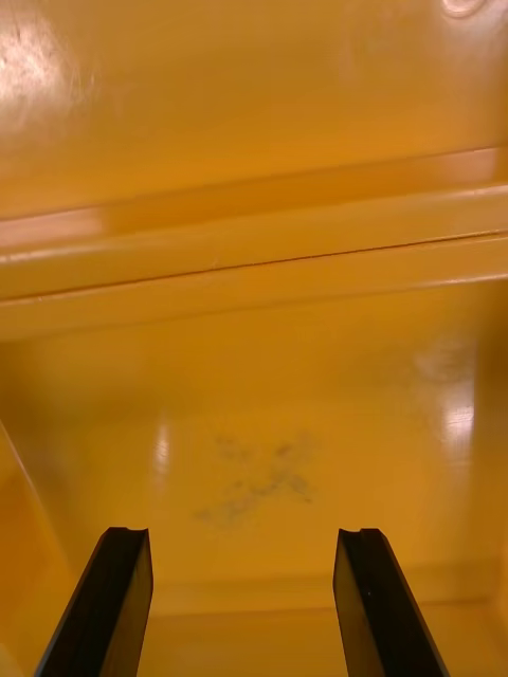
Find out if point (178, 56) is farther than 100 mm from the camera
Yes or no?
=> yes
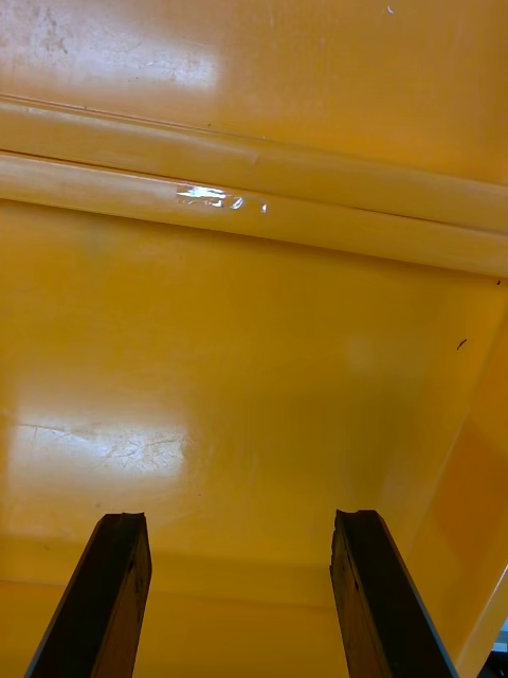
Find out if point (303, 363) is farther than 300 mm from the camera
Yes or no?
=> no
